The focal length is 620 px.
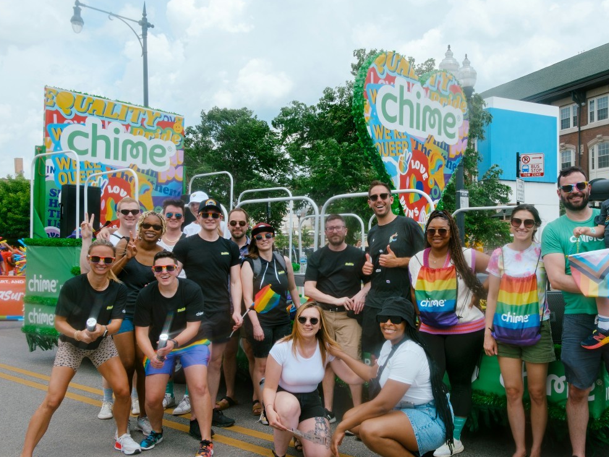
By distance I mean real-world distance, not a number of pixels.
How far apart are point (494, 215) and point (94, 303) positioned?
62.6 feet

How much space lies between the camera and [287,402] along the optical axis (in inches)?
168

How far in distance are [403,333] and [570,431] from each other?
129 centimetres

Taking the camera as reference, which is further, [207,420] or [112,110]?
[112,110]

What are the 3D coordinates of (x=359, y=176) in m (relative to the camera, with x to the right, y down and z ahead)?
(1.81, -1.70, 20.14)

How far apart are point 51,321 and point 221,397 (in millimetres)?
3011

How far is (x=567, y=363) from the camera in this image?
383 cm

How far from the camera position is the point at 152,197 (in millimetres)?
13381

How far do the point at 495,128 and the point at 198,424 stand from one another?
26311 millimetres

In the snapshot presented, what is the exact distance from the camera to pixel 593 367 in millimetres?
3767

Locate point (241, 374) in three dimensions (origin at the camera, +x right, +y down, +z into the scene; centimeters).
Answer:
(-68, 160, 692)

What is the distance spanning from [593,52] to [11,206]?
35778mm

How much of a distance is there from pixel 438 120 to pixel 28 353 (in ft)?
22.7

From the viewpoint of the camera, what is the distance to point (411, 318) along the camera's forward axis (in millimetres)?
4011

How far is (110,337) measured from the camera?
16.0 feet

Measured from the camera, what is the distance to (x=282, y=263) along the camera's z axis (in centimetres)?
572

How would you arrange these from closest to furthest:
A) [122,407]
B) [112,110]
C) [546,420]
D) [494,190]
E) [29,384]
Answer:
[546,420] → [122,407] → [29,384] → [112,110] → [494,190]

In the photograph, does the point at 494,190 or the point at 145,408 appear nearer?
the point at 145,408

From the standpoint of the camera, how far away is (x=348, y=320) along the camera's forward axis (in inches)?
205

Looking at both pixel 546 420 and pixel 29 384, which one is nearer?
pixel 546 420

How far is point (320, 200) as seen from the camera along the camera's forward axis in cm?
2126

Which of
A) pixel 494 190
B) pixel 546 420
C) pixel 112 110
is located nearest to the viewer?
pixel 546 420

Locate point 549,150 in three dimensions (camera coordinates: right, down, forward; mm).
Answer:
(12389, -3946, 30273)
